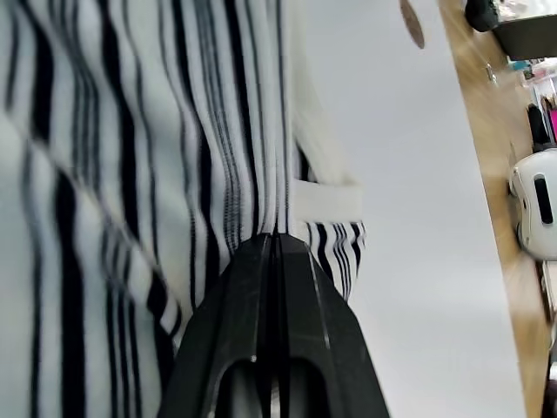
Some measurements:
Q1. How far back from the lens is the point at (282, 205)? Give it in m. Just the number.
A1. 0.110

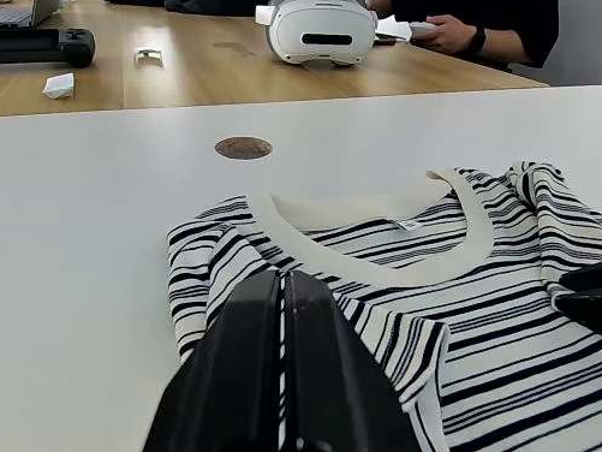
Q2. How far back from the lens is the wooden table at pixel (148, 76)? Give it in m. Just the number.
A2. 0.523

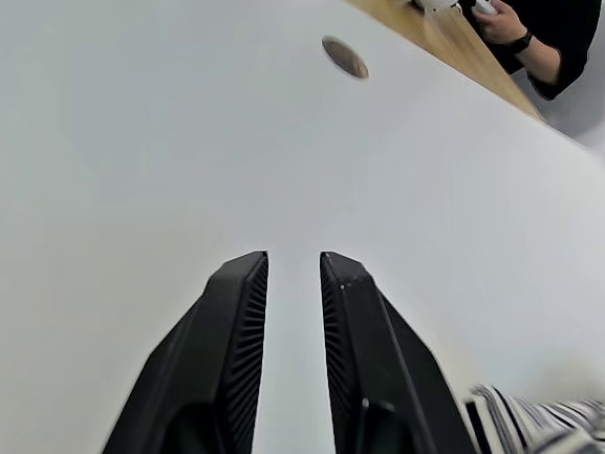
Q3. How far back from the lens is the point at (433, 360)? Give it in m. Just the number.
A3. 0.059

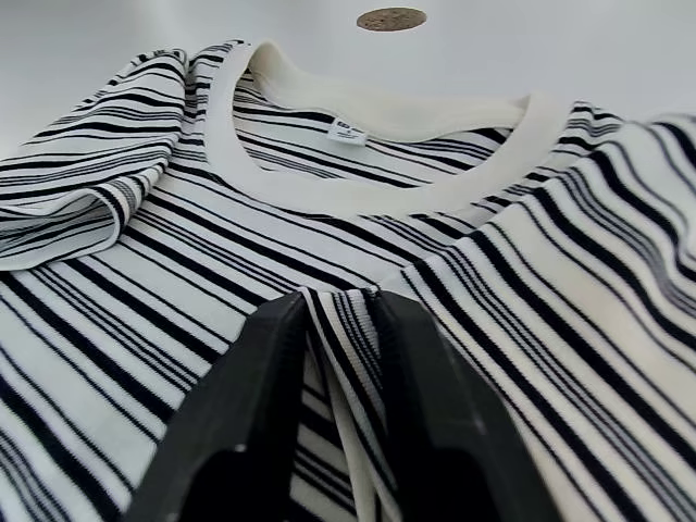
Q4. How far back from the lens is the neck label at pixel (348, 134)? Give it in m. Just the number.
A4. 0.162

